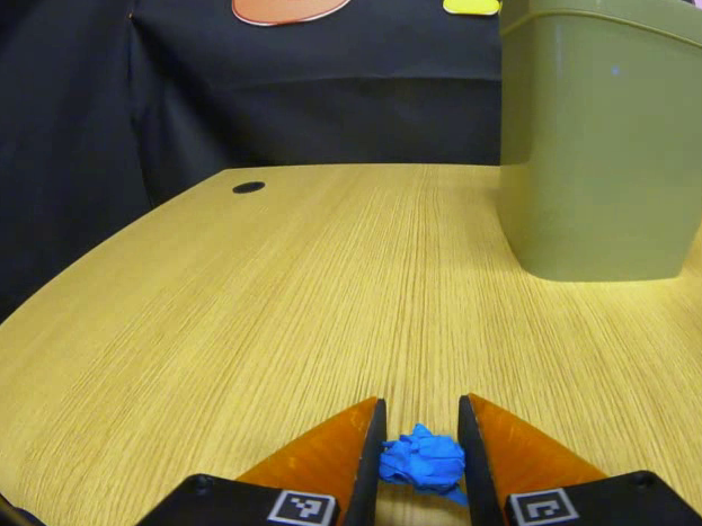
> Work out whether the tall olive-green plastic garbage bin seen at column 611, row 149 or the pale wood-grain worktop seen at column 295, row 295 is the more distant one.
The pale wood-grain worktop
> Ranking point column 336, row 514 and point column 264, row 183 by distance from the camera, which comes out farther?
Point column 264, row 183
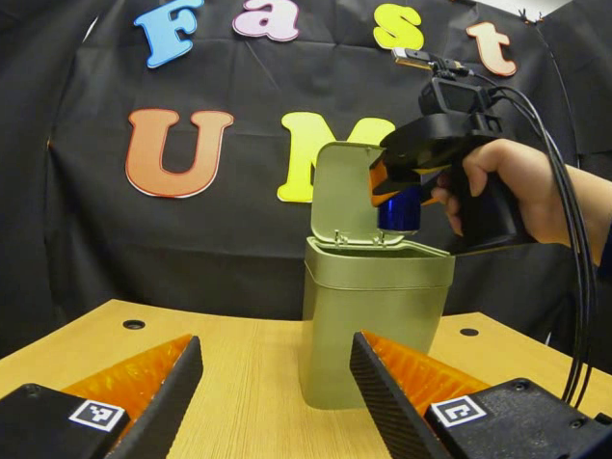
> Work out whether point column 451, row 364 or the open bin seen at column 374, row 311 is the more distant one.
Point column 451, row 364
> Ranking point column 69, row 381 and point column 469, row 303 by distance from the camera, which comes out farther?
Point column 469, row 303
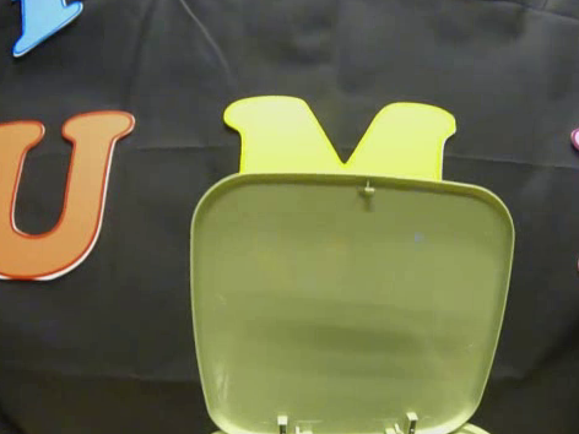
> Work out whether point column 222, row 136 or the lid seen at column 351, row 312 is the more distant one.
Point column 222, row 136
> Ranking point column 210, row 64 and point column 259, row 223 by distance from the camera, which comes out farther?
Point column 210, row 64
